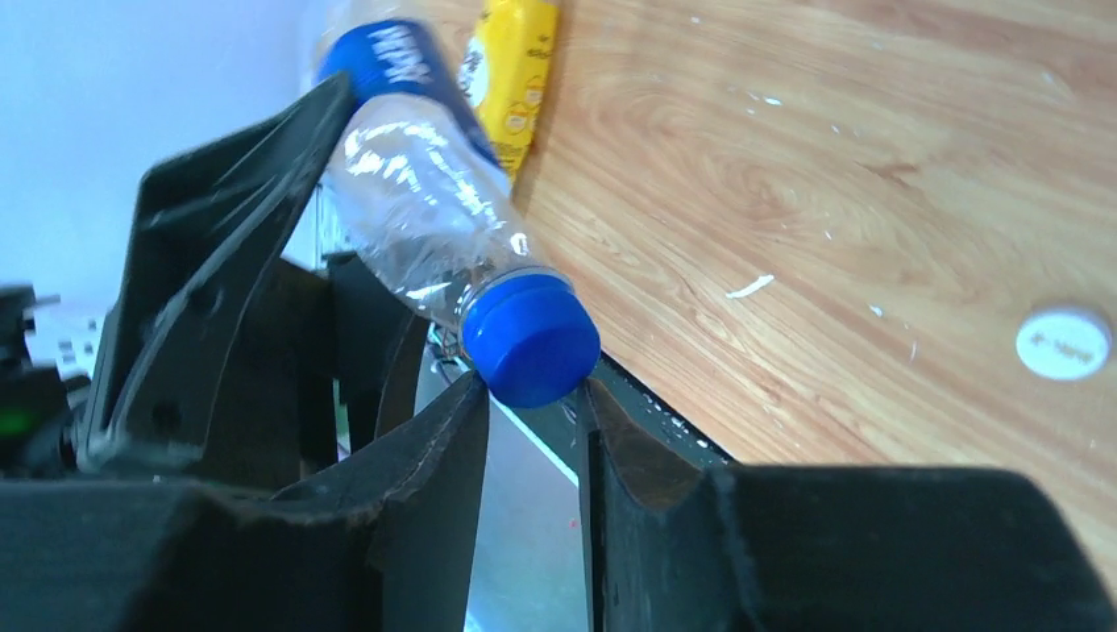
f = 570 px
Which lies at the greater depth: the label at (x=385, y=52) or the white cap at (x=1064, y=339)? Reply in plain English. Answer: Probably the white cap.
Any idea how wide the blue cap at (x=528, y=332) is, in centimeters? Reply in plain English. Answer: About 2.8 centimetres.
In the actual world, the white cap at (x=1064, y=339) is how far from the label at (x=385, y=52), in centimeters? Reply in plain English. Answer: 28.7 centimetres
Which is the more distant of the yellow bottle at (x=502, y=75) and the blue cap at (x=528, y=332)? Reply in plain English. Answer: The yellow bottle, I'd say.
